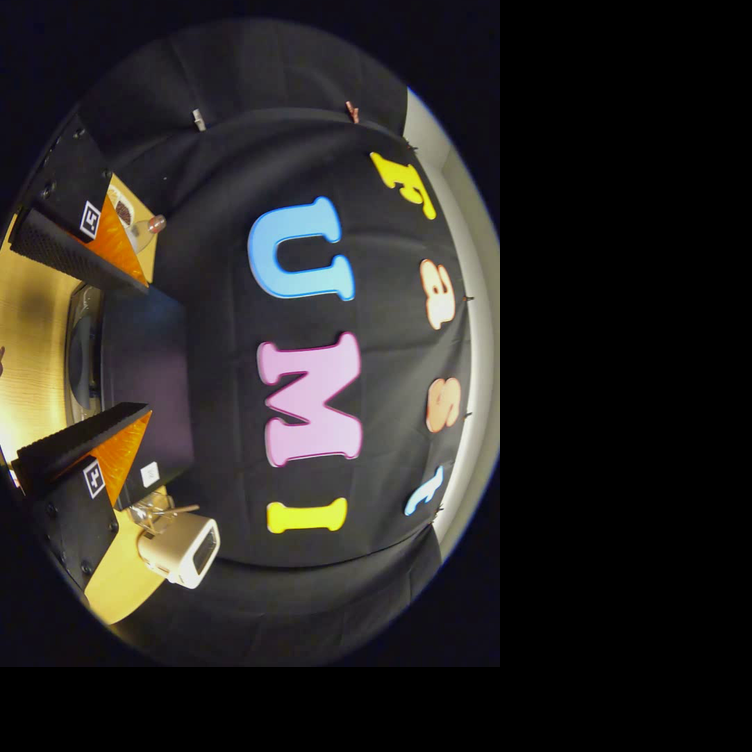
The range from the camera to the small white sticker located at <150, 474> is 0.258 m.
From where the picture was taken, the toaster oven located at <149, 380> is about 0.318 m away.
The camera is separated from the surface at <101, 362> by 0.220 m.
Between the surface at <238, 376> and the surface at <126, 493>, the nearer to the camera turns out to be the surface at <126, 493>.
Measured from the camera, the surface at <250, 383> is 0.581 m away.
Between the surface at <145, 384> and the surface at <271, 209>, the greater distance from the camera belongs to the surface at <271, 209>.
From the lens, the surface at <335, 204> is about 0.573 m away.
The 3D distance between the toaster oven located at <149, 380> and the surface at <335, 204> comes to 0.740 m.
